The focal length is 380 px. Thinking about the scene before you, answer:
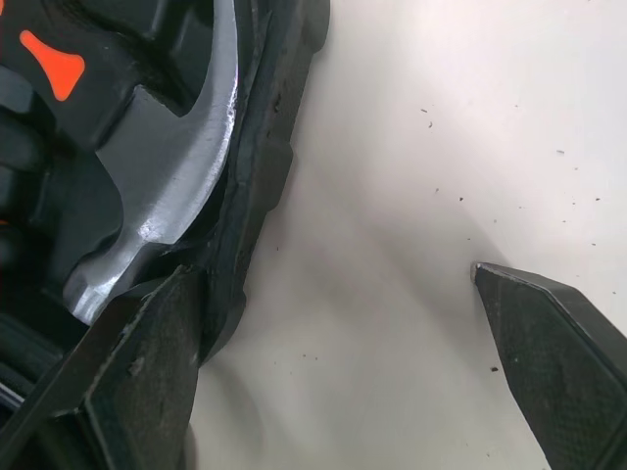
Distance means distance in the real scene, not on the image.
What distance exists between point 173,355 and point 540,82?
105 millimetres

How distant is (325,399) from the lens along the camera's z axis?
112 mm

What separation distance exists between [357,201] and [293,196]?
18 mm

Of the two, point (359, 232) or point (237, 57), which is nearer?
point (237, 57)

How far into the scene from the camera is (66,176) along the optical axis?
0.123 m

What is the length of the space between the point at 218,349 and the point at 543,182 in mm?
91

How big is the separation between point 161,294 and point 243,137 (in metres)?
0.036

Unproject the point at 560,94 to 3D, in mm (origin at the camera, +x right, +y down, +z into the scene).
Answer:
(61, -35, 94)

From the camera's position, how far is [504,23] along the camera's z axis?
0.097 meters

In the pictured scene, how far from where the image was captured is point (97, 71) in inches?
3.66

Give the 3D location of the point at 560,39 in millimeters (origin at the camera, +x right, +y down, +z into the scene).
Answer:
(60, -48, 93)

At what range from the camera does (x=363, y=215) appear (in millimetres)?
107

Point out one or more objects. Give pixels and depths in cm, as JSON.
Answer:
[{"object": "hammer", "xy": [167, 215], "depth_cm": 9.2}]

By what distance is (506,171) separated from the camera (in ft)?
0.320

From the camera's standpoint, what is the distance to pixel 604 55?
3.59 inches

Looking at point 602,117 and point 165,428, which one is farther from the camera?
point 602,117

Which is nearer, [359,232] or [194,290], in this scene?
[194,290]

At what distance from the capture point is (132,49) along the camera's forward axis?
95 millimetres
